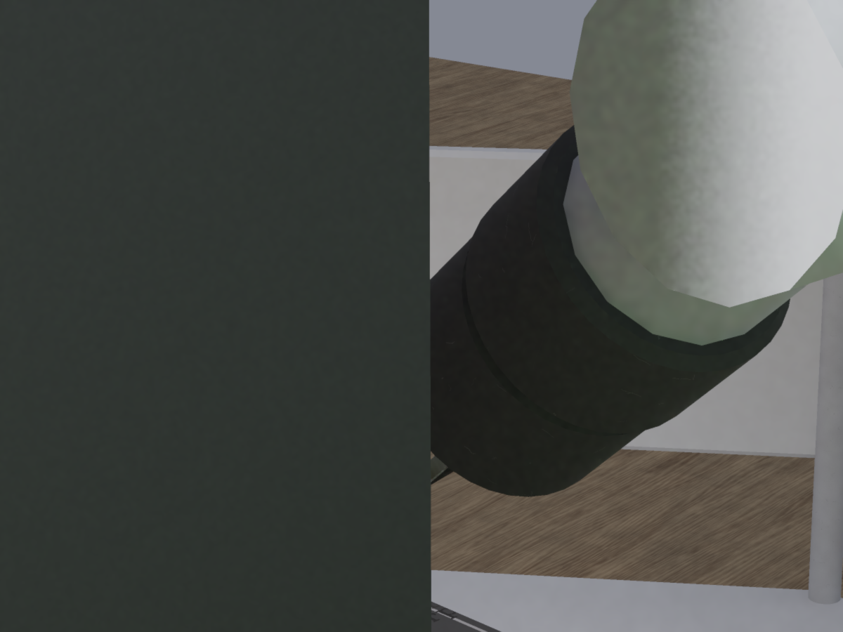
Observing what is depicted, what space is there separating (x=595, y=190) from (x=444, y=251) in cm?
155.5

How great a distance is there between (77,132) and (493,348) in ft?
0.88

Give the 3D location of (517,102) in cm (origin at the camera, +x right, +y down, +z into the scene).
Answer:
(23.0, -51.2, 595.3)

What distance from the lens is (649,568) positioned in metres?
3.35

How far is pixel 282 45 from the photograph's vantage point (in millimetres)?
377

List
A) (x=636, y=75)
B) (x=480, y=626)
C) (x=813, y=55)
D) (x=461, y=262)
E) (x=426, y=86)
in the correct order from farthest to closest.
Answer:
(x=480, y=626)
(x=461, y=262)
(x=636, y=75)
(x=813, y=55)
(x=426, y=86)

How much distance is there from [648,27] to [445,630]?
1.457ft

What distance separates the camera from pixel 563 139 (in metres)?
0.61

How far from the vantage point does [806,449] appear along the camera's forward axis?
2.12m

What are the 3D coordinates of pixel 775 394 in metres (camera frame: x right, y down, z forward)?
(0.300, 0.067, 2.107)

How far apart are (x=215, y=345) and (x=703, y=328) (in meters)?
0.23

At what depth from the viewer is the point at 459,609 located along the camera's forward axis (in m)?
2.14

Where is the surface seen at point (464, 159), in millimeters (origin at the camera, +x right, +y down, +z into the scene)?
(36, -131, 2081)

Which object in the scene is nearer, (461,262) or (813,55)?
(813,55)

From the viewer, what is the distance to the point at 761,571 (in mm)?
3336

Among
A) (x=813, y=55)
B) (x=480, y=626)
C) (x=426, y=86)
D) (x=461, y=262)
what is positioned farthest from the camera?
(x=480, y=626)

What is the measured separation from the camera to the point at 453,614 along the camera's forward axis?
0.95 metres

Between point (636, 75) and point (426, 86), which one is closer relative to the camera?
point (426, 86)

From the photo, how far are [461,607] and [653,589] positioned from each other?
0.17 metres

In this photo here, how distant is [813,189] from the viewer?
0.51 m

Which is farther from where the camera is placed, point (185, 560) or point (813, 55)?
point (813, 55)

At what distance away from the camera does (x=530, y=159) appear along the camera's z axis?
2.07 m
